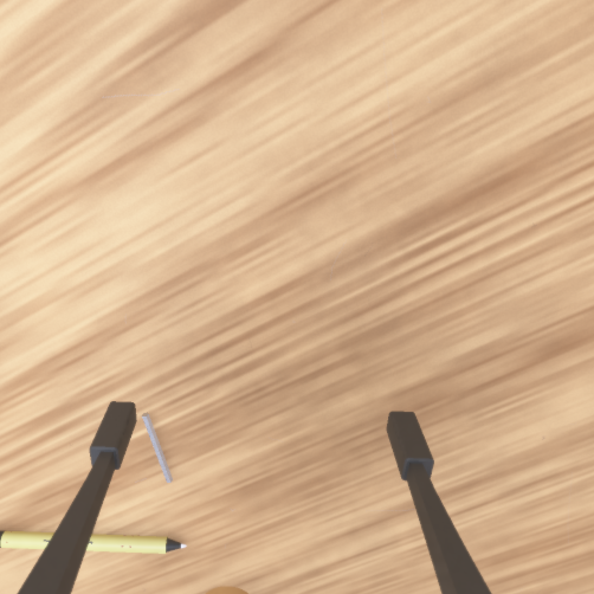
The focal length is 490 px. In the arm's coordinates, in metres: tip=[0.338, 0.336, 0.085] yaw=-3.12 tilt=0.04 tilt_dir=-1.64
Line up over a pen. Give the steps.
Pen: at (95, 544)
Going straight down, the gripper lands at: (262, 316)
Gap right in the image: about -0.087 m
Gap up in the image: about -0.137 m
Image right, in the arm's axes = (cos(yaw), sin(yaw)) = (cos(-3.12), sin(-3.12)) = (-1.000, -0.022)
Image up, in the arm's axes = (-sin(yaw), cos(yaw)) = (0.022, -1.000)
Move = gap right * image right + gap up * image up = -0.087 * (-1.000, -0.022) + (-0.137) * (0.022, -1.000) = (0.084, 0.139) m
New position = tip + move = (0.338, 0.336) + (0.084, 0.139) = (0.422, 0.475) m
Distance to move = sqrt(0.084^2 + 0.139^2) = 0.162 m
Already lined up (within 0.02 m)? 0.162 >= 0.02, so no
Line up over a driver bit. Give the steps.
Driver bit: at (156, 447)
Going straight down, the gripper lands at: (262, 316)
Gap right in the image: about -0.051 m
Gap up in the image: about -0.073 m
Image right, in the arm's axes = (cos(yaw), sin(yaw)) = (cos(-3.12), sin(-3.12)) = (-1.000, -0.022)
Image up, in the arm's axes = (-sin(yaw), cos(yaw)) = (0.022, -1.000)
Move = gap right * image right + gap up * image up = -0.051 * (-1.000, -0.022) + (-0.073) * (0.022, -1.000) = (0.049, 0.074) m
New position = tip + move = (0.338, 0.336) + (0.049, 0.074) = (0.387, 0.410) m
Distance to move = sqrt(0.049^2 + 0.074^2) = 0.089 m
Already lined up (within 0.02 m)? 0.089 >= 0.02, so no
